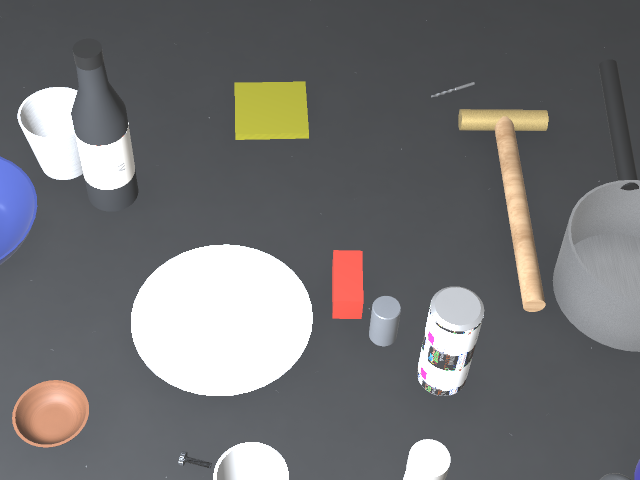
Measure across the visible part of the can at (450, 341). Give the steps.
Real size ≈ 5.0 cm
Edges: (424, 336), (474, 346)
Size in the image = √((474 − 424)² + (346 − 336)²) = 51 px
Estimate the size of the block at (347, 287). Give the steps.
Real size ≈ 7.7 cm
Edges: (347, 250), (347, 318)
Size in the image = 318 − 250 = 68 px
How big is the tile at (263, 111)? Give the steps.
Real size ≈ 9.1 cm
Edges: (235, 111), (306, 111)
Size in the image = 306 − 235 = 71 px
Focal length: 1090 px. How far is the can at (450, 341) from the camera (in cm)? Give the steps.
Depth = focal length × real size / size in the image = 1090 × 5.0 / 51 = 106.9 cm
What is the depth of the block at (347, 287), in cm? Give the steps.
Depth = focal length × real size / size in the image = 1090 × 7.7 / 68 = 123.4 cm
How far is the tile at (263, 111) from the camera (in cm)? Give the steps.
Depth = focal length × real size / size in the image = 1090 × 9.1 / 71 = 139.7 cm
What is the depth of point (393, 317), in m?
1.150
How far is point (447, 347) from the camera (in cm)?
107.7
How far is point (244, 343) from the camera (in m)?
1.183
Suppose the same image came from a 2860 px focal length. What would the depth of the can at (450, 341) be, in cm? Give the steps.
Depth = focal length × real size / size in the image = 2860 × 5.0 / 51 = 280.4 cm
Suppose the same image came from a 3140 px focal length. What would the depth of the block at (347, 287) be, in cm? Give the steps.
Depth = focal length × real size / size in the image = 3140 × 7.7 / 68 = 355.6 cm
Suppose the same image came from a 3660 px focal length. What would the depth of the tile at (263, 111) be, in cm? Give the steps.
Depth = focal length × real size / size in the image = 3660 × 9.1 / 71 = 469.1 cm
